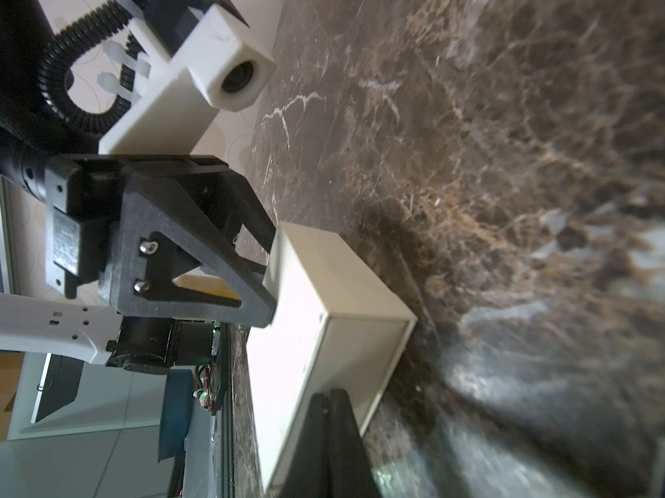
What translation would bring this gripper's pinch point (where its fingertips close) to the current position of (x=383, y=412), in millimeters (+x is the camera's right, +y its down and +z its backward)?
(20, 9, -13)

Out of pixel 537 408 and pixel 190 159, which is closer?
pixel 537 408

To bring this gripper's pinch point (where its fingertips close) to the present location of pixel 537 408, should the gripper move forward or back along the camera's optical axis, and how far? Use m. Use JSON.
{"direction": "back", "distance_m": 0.031}

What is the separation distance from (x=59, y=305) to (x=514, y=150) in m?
0.486

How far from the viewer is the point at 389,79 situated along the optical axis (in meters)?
0.141

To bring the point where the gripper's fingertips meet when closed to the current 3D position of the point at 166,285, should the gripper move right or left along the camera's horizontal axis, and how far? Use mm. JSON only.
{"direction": "left", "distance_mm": 86}

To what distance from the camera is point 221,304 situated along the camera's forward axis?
0.451 feet

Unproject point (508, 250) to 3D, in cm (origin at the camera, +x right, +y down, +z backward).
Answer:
(4.7, 0.0, -7.6)

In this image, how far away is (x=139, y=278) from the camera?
0.133m

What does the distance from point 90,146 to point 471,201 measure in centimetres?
19.3

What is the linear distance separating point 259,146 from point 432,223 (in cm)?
42.7

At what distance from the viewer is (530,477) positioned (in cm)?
6.4

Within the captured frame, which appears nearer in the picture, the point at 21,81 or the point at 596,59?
the point at 596,59

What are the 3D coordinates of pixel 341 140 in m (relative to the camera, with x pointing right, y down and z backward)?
(0.005, -0.066, -0.182)

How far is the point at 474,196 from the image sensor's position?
8.8 cm

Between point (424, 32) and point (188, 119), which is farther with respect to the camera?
point (188, 119)

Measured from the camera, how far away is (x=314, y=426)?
0.250ft

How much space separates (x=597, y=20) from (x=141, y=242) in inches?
6.63

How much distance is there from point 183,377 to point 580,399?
0.911 metres

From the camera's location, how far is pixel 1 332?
0.999 ft

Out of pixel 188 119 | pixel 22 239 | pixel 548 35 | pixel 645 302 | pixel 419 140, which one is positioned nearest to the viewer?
pixel 645 302

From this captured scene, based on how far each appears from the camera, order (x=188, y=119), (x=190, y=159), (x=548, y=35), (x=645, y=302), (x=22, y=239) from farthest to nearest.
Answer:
(x=22, y=239), (x=190, y=159), (x=188, y=119), (x=548, y=35), (x=645, y=302)

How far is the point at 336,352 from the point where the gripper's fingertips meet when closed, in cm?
1.9

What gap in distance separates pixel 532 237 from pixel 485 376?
0.037 metres

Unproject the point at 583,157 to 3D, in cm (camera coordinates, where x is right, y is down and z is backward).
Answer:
(5.7, -1.9, -6.4)

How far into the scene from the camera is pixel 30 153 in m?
0.149

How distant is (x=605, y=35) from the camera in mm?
64
